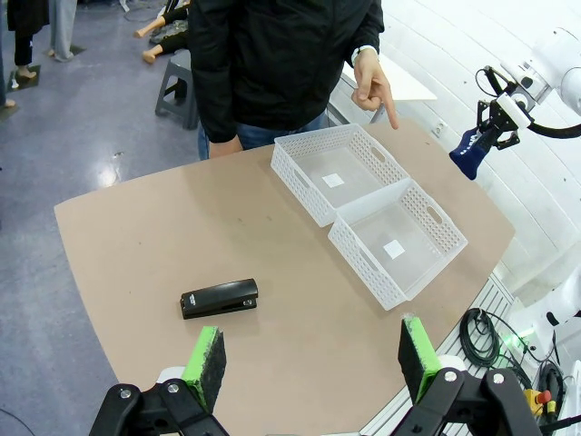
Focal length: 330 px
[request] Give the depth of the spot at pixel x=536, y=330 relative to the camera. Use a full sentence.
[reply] Measured from the camera, the spot at pixel x=536, y=330 is 80.7cm away.
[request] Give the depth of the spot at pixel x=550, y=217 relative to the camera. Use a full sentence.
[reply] Measured from the camera, the spot at pixel x=550, y=217 is 155.7cm away.
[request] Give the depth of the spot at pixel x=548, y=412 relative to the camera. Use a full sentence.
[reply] Measured from the camera, the spot at pixel x=548, y=412 is 62.3cm away.
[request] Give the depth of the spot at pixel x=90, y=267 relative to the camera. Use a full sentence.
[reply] Measured from the camera, the spot at pixel x=90, y=267 is 45.2cm away.
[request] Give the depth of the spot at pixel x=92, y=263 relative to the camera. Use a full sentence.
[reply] Measured from the camera, the spot at pixel x=92, y=263 is 45.7cm away.
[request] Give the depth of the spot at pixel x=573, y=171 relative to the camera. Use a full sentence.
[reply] Measured from the camera, the spot at pixel x=573, y=171 is 134.5cm away.
